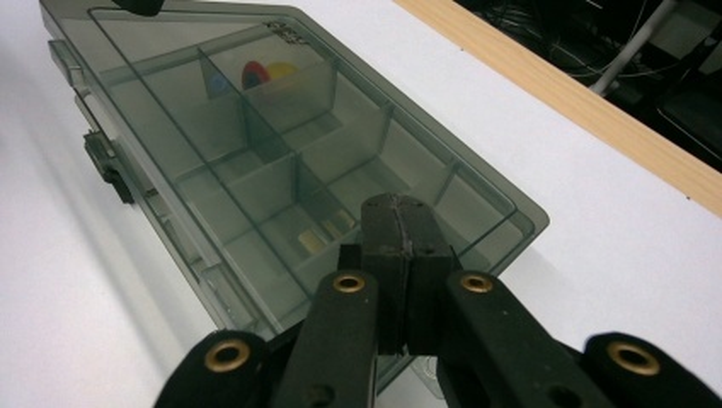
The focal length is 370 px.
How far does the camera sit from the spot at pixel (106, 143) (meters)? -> around 0.165 m
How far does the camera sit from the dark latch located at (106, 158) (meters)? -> around 0.169 m
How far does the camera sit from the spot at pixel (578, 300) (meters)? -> around 0.198 m
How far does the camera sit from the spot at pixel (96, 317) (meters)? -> around 0.159 m
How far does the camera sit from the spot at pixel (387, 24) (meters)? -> around 0.329 m
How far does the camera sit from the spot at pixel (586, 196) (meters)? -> around 0.242 m
